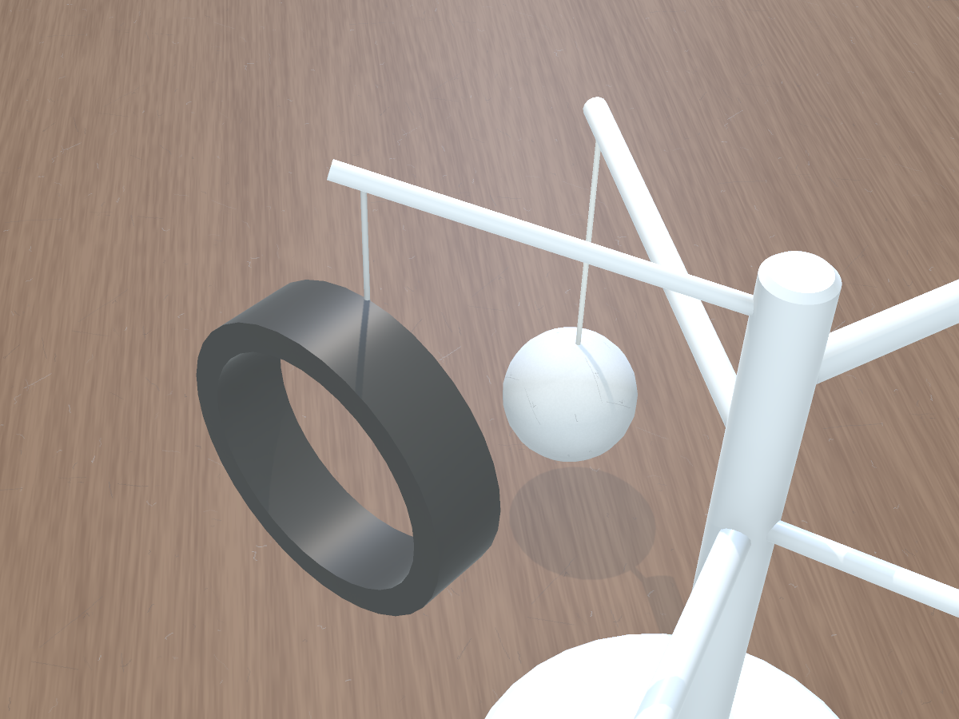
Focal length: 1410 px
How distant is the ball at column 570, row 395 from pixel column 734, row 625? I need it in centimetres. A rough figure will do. 16
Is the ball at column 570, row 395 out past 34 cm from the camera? Yes
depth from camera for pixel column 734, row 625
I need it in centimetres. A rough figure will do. 42
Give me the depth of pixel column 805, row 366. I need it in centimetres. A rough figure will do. 35
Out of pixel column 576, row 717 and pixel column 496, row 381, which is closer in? pixel column 576, row 717
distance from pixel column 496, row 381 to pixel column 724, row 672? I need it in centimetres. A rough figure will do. 28
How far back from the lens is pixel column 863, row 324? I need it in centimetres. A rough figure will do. 38
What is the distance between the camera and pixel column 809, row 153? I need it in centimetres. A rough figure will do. 85
